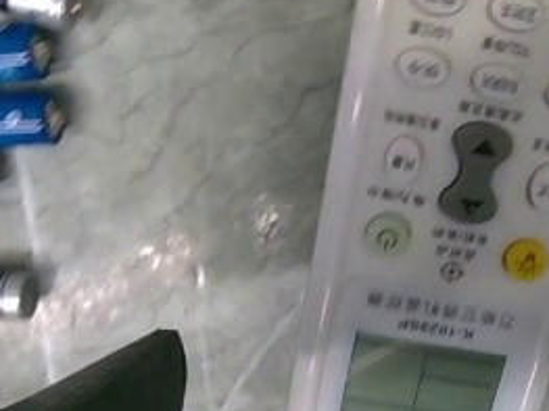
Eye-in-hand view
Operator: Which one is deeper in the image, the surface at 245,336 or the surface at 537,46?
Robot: The surface at 245,336.
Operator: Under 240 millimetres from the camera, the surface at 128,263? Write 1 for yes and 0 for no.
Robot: 1
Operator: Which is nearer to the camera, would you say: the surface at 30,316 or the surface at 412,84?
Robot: The surface at 412,84.
